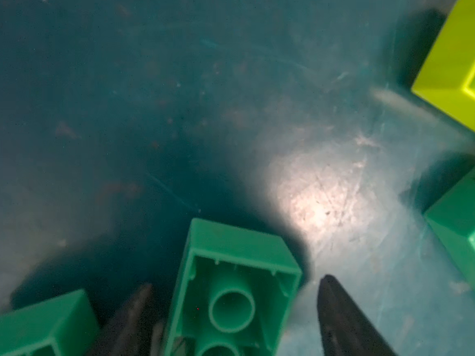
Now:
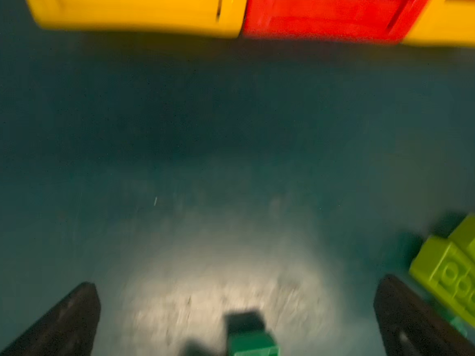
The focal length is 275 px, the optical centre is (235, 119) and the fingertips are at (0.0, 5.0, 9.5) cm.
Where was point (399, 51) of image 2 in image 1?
out of view
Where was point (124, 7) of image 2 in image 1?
out of view
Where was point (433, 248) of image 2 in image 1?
[474, 8]
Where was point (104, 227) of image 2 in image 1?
out of view
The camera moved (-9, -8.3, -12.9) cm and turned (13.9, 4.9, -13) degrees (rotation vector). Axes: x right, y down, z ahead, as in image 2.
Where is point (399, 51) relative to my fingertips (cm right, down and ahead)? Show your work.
In image 1: out of view, so can't triangulate
Estimated depth ≈ 23.9 cm
Right of the camera ≈ 14.4 cm
Down from the camera ≈ -5.5 cm
From the fingertips = (right, down, depth) - fingertips = (14.4, -5.5, 23.9) - (0.0, 5.0, 9.5) = (14.4, -10.5, 14.4) cm
Between the fingers? no
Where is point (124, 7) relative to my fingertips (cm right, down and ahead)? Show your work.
In image 1: out of view, so can't triangulate
Estimated depth ≈ 15.8 cm
Right of the camera ≈ -6.4 cm
Down from the camera ≈ -6.0 cm
From the fingertips = (right, down, depth) - fingertips = (-6.4, -6.0, 15.8) - (0.0, 5.0, 9.5) = (-6.4, -11.0, 6.3) cm
Between the fingers? no
